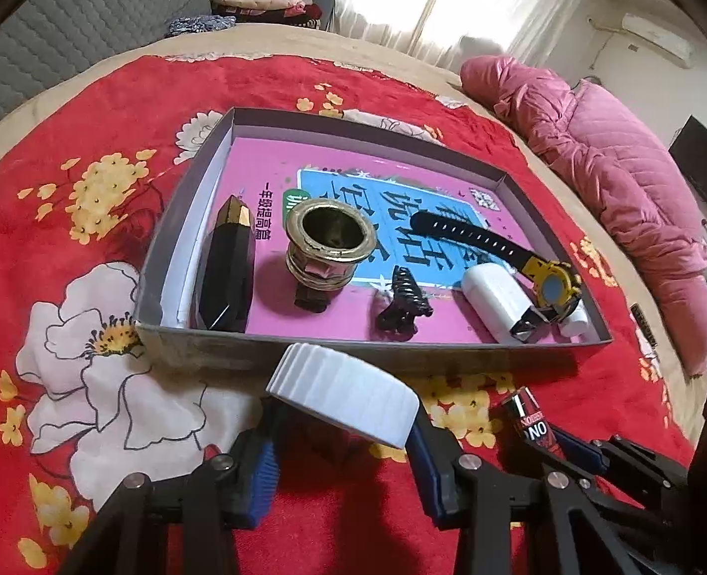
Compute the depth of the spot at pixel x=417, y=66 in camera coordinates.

1049 mm

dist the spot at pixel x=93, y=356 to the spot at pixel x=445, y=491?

140 mm

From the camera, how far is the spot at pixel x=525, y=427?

134 mm

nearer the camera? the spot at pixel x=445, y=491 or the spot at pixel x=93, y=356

the spot at pixel x=445, y=491

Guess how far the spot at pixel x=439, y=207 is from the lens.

255 mm

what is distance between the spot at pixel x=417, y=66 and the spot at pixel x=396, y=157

1155 mm

